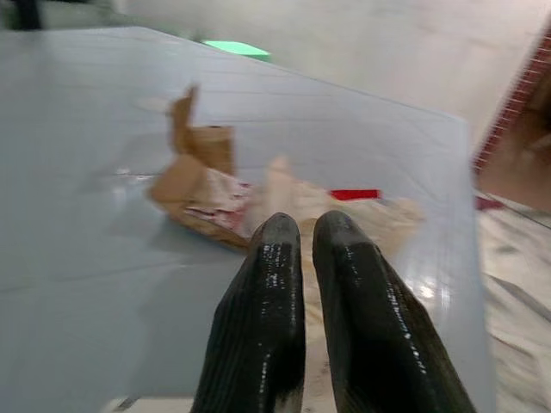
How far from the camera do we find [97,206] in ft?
0.82

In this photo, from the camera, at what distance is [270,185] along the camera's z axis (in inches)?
9.60

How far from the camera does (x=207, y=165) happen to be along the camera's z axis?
30.4cm

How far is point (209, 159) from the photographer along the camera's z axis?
0.31m

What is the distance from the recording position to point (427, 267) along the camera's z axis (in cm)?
26.1

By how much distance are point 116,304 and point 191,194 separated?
9.9cm

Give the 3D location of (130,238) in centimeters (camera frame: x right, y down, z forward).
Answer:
(-9.3, 2.4, 22.8)

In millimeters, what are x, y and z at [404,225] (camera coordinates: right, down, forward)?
(92, 16, 245)

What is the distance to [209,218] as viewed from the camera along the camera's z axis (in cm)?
24.5

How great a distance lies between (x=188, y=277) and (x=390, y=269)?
0.16 m

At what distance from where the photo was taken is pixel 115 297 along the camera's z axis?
0.19 m

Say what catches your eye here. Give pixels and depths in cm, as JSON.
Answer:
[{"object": "wrapper", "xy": [387, 215], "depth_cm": 24.8}]

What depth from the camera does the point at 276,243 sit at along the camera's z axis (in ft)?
0.25

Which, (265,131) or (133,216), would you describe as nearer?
(133,216)

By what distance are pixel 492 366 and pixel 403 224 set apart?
0.10m

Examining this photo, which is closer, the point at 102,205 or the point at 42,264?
the point at 42,264

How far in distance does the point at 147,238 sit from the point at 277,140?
0.724ft
